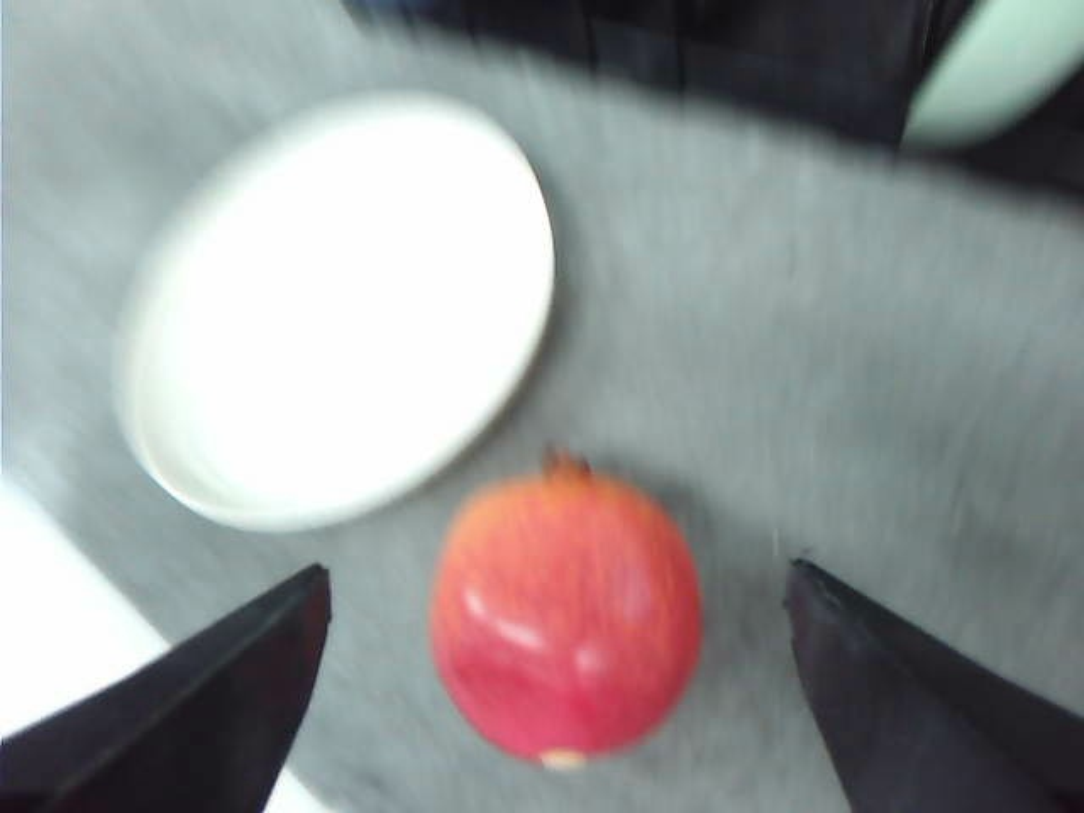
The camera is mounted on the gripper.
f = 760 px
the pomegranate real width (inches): 3.0
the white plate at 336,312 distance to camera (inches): 13.9
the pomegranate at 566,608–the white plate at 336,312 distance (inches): 8.5
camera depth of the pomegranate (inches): 7.4
